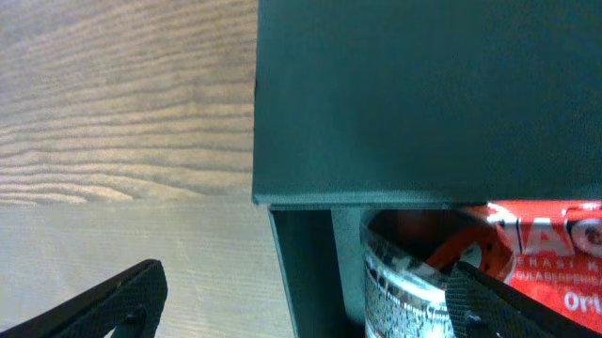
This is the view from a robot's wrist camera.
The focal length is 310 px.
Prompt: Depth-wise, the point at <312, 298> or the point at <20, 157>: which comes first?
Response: The point at <312, 298>

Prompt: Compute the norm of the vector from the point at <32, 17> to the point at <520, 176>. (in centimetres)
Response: 32.8 centimetres

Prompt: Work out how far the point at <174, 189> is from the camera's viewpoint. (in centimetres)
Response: 24.1 centimetres

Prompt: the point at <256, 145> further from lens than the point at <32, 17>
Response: No

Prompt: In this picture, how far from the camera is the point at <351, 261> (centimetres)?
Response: 20.3 centimetres

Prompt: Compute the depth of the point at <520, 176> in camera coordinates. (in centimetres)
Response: 8.6 centimetres

